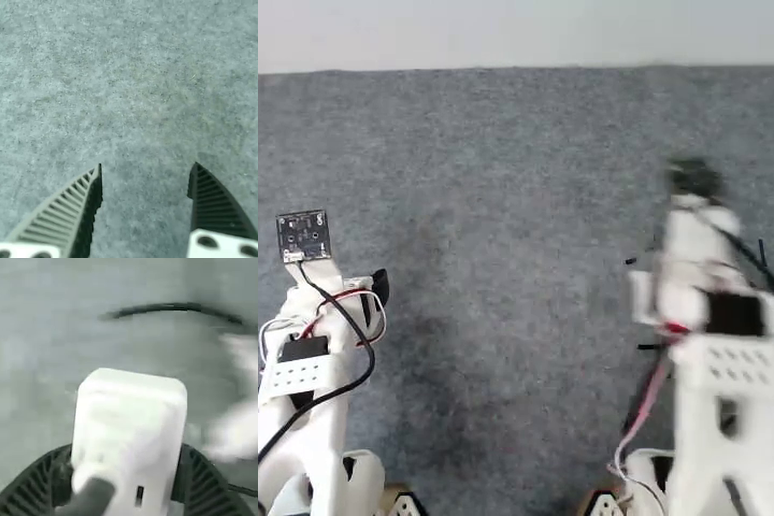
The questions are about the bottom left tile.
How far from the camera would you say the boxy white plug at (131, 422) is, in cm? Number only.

11.4

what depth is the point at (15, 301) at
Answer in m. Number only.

0.226

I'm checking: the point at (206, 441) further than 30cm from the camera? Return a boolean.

false

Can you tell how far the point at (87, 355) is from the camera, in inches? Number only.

8.9

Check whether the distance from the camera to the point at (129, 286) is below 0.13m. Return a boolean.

false

